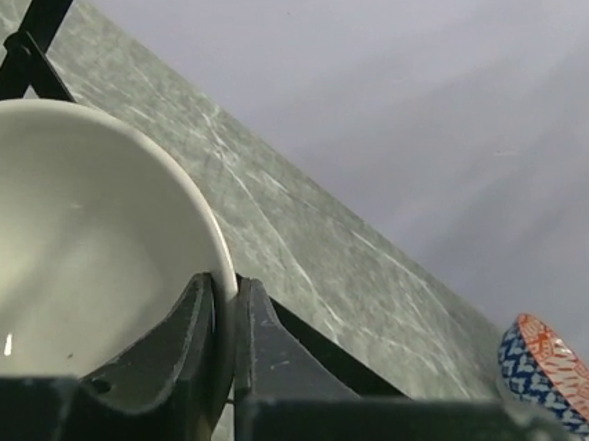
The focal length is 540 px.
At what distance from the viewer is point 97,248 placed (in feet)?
0.514

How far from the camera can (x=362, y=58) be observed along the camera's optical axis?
20.11 inches

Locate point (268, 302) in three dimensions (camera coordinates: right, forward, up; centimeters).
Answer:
(-0.6, 12.2, -1.9)

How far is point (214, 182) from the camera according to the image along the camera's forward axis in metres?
0.419

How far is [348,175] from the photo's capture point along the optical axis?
56.8 cm

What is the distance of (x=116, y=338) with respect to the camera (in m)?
0.156

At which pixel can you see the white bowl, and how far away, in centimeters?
(6, 250), 14.9 centimeters

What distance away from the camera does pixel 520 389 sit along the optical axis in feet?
1.536

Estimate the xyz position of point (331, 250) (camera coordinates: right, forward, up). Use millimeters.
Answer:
(32, 474, -26)

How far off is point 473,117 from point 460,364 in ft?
0.760

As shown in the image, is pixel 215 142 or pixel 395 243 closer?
pixel 215 142

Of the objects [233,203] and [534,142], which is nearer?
[233,203]

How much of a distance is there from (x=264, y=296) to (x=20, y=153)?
0.247 feet

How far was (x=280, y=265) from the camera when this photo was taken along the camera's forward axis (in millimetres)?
404

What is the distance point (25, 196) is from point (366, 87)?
42.1cm

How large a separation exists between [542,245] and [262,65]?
353mm

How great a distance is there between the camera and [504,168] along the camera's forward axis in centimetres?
55.5
